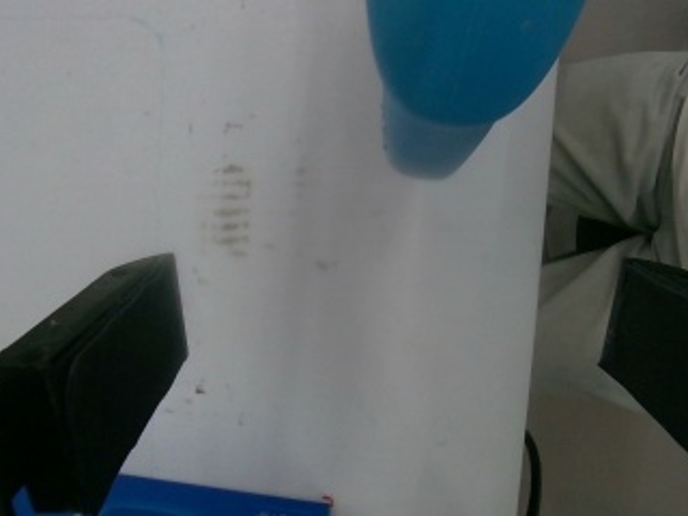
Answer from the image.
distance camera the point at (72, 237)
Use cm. 38.4 cm
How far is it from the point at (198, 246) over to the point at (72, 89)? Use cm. 16.7 cm
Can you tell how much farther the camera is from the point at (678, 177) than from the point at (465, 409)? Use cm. 6.1 cm
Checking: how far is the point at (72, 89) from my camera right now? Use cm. 37.8 cm
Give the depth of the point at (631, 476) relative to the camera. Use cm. 97.2 cm
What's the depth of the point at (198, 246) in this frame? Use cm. 37.1 cm
